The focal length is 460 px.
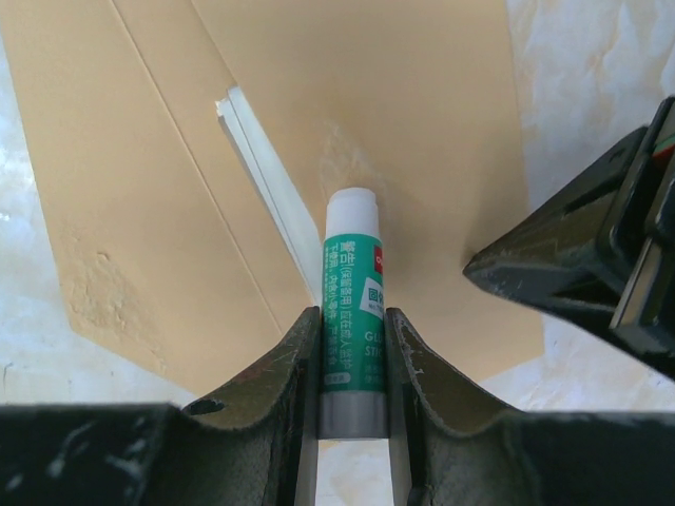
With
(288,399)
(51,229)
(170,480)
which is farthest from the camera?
(51,229)

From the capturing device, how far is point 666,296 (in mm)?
81

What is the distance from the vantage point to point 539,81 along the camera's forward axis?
0.156 meters

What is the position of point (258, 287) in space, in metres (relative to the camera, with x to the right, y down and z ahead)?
(-0.029, 0.013, 0.171)

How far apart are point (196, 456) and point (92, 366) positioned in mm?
152

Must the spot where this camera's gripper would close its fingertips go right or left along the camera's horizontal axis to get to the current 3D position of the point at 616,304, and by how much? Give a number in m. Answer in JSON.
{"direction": "right", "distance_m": 0.071}

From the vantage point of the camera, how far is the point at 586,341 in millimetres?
221

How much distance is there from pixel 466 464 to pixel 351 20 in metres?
0.129

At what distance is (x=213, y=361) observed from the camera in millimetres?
182

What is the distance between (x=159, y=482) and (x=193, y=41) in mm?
126

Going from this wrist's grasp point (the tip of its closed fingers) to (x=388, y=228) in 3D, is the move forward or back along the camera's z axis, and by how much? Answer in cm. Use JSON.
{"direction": "forward", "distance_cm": 2.0}

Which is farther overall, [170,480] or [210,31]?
[210,31]

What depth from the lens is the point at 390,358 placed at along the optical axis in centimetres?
11.8

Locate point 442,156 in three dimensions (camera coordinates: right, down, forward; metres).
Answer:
(0.038, -0.034, 0.161)

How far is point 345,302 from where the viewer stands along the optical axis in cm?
13.0

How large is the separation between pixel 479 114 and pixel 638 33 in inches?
2.56

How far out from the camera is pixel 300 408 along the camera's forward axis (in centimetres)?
8.8

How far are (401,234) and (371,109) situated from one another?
48 mm

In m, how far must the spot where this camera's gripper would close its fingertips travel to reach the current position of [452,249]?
0.055

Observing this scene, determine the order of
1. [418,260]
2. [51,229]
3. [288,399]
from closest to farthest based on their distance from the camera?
[288,399] → [51,229] → [418,260]

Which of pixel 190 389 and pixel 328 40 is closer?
pixel 328 40

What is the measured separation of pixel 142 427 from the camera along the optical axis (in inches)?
1.35

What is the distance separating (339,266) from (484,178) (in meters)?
0.071

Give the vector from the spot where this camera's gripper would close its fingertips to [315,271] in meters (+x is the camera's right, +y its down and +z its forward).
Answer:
(-0.014, -0.015, 0.021)

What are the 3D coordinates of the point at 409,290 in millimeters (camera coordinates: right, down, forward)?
(30, 15, 184)

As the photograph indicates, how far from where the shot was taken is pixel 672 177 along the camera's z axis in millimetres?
91

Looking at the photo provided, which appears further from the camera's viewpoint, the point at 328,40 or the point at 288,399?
the point at 328,40
